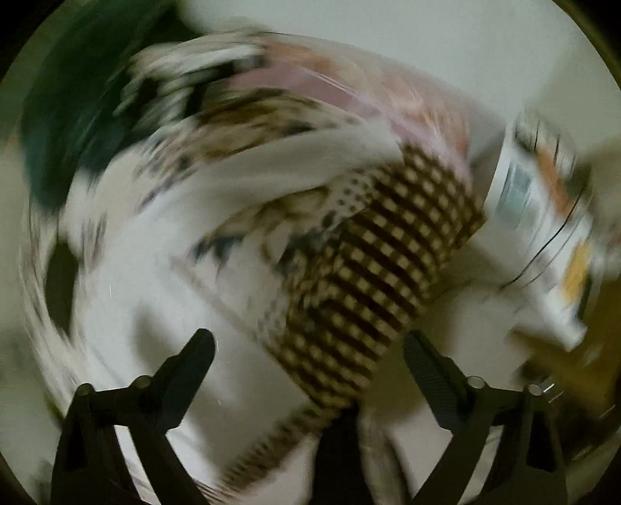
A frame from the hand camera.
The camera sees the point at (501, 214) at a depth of 36cm.
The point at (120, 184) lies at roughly 38cm from the camera.
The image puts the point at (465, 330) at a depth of 40cm.
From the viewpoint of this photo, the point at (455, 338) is 40cm away.
